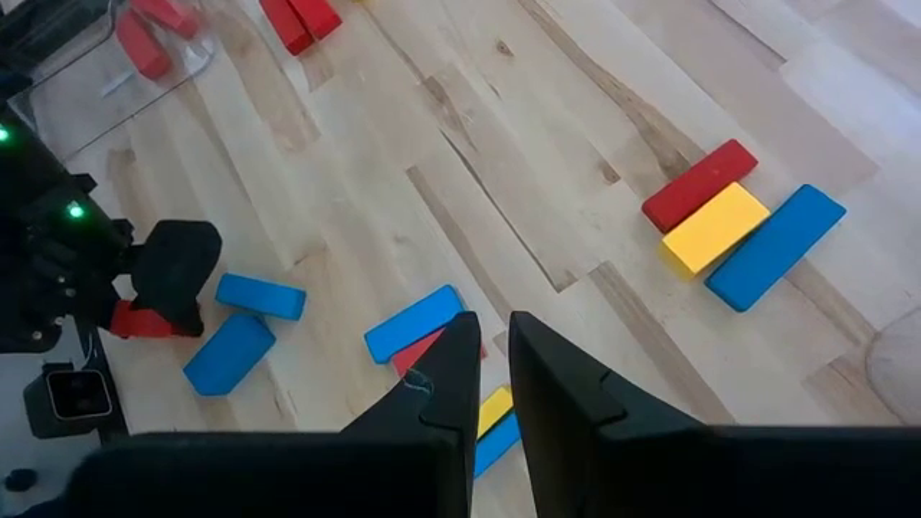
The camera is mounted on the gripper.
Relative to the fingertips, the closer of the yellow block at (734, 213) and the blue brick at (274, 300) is the yellow block.
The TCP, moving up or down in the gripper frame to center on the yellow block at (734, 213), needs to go 2 centimeters down.
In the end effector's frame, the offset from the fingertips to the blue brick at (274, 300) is 16 centimeters left, 11 centimeters down and 24 centimeters forward.
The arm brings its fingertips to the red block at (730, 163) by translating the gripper 17 centimeters right, 0 centimeters up and 22 centimeters forward.
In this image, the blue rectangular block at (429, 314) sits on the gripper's left.
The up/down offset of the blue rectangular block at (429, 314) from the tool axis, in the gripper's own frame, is 10 centimeters down.
